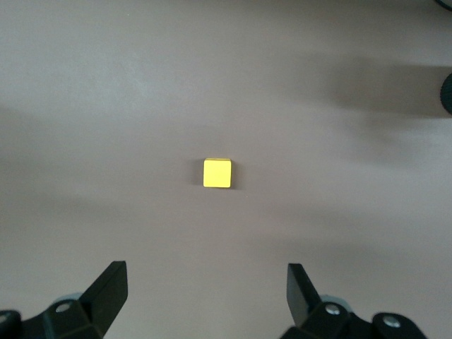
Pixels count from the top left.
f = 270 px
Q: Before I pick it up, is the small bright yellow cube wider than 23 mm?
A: Yep.
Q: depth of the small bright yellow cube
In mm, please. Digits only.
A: 496
